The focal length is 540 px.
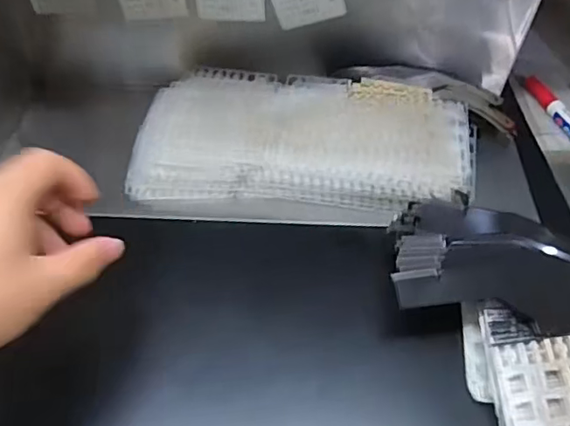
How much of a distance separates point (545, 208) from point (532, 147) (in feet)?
0.25

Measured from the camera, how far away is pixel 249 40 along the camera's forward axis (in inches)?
19.82

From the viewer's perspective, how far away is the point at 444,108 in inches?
18.10

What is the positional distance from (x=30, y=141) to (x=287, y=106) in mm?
249

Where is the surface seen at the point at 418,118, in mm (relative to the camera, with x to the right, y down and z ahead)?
(112, -80, 453)

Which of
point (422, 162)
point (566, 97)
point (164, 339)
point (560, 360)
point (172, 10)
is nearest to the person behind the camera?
point (560, 360)

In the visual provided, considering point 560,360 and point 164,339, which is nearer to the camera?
point 560,360

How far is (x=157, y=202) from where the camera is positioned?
452 millimetres

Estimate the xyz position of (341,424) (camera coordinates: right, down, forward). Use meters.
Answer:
(0.036, 0.137, 0.348)

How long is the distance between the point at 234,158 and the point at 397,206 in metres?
0.14

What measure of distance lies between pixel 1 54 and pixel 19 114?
56 mm

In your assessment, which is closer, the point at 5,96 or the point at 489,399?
the point at 489,399

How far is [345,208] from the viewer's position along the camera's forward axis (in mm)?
446

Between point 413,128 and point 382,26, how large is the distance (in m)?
0.11

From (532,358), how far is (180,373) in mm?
229

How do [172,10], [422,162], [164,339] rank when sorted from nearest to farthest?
[164,339] → [422,162] → [172,10]

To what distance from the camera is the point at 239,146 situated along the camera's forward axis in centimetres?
45.1

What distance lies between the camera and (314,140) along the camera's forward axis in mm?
449

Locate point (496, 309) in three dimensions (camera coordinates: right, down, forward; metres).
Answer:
(0.141, 0.065, 0.360)

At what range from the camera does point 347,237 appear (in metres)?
0.43

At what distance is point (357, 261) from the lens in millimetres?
420

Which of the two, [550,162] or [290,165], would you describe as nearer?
[290,165]

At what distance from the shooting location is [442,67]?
1.764 ft
